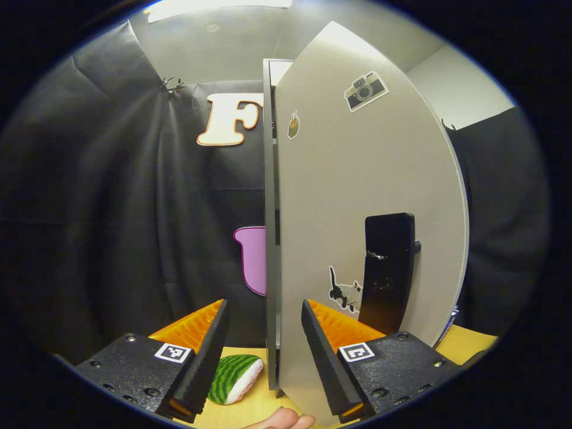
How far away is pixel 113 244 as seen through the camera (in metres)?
0.336

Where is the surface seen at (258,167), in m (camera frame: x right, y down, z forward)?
(-0.097, -0.193, 0.665)

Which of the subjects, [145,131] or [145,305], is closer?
[145,305]

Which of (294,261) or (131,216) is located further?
(131,216)

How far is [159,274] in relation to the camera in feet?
1.658

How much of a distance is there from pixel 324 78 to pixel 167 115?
755mm

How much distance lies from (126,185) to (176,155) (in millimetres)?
264

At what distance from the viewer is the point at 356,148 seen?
0.536 ft

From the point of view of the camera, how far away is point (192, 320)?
3.48 inches

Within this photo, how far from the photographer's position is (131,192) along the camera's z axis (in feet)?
1.398

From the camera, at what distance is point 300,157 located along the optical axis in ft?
0.839

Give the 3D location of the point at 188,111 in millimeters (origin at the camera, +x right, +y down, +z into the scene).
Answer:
(-399, -507, 624)

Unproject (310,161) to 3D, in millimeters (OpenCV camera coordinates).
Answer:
(33, -77, 234)

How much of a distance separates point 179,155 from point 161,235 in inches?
13.63

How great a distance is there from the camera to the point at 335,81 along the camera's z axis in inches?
6.73

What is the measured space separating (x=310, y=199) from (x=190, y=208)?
53.4 cm

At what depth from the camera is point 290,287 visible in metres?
0.277

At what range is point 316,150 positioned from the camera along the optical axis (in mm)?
222

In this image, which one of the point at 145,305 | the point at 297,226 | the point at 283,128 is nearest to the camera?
the point at 297,226

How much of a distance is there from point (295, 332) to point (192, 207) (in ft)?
1.870

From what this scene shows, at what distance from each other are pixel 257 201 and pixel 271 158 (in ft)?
1.182

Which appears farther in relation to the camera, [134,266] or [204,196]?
[204,196]

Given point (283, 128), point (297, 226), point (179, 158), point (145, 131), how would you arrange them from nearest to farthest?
point (297, 226), point (283, 128), point (145, 131), point (179, 158)
